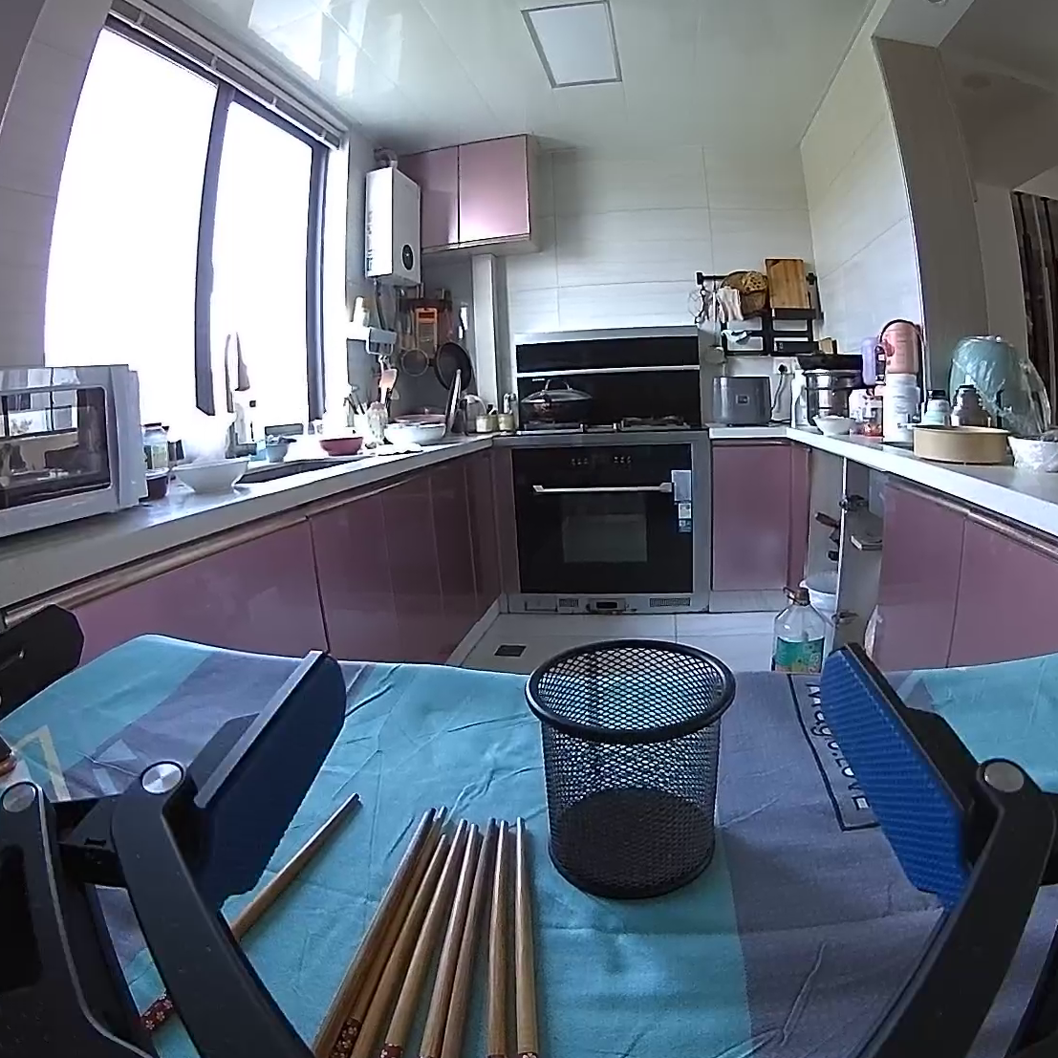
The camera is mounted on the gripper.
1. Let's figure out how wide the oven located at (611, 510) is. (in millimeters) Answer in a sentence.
The physical width of the oven located at (611, 510) comes out to 807 mm.
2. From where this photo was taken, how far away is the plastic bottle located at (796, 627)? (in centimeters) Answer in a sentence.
The plastic bottle located at (796, 627) appears at a camera distance of 168.7 cm.
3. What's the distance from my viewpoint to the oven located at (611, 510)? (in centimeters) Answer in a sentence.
Measured from the camera, the oven located at (611, 510) is 241.7 cm away.
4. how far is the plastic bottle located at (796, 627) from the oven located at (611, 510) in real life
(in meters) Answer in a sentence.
The distance from the oven located at (611, 510) to the plastic bottle located at (796, 627) is 0.967 m.
